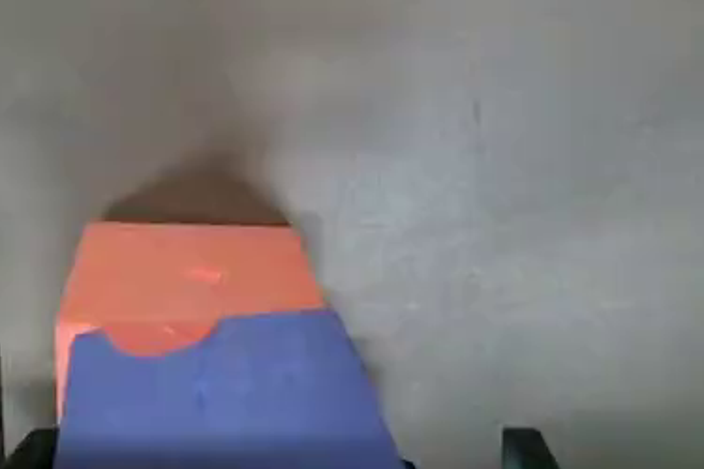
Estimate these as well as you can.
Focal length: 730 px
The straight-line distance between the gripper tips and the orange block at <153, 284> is 5 cm.
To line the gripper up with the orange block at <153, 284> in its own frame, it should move 3 cm left and 3 cm up.
